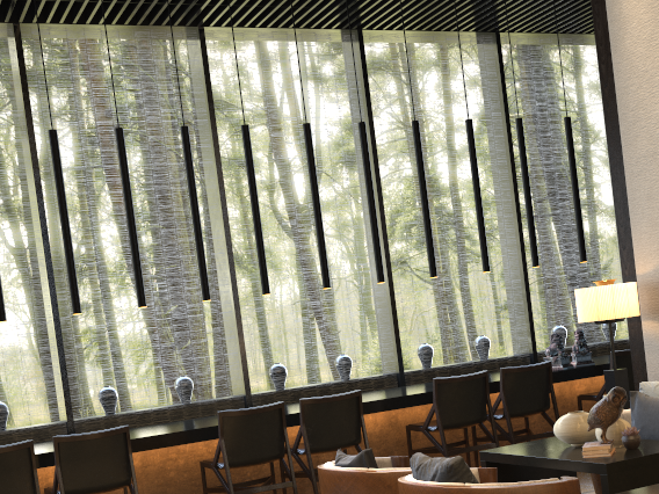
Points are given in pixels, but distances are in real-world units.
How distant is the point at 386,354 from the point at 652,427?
13.6ft

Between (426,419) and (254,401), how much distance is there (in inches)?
78.3

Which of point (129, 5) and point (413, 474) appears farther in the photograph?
point (129, 5)

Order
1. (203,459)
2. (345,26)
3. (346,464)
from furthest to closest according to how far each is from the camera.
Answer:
(345,26)
(203,459)
(346,464)

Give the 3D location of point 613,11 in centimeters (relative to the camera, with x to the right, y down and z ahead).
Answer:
(176, -145, 650)

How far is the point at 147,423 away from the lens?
27.7 feet

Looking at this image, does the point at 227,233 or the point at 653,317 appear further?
the point at 227,233

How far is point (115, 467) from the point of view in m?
6.32

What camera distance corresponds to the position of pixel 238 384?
8792mm

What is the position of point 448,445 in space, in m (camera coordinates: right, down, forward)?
(0.90, 1.51, 7.66)

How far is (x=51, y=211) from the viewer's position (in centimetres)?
2119

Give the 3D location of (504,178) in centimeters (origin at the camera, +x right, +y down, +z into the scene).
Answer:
(173, -68, 1026)

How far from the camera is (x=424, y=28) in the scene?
9.81m

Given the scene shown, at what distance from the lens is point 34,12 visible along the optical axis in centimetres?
829

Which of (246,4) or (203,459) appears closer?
(203,459)

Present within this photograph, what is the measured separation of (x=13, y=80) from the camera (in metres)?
8.39

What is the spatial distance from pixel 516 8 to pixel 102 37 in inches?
144

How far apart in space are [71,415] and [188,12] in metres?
3.50

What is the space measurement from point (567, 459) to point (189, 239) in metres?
4.85

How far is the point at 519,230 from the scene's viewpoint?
33.1 feet

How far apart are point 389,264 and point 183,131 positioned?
265cm

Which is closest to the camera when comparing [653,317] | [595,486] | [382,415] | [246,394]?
[595,486]

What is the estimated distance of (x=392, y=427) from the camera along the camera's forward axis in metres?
7.94
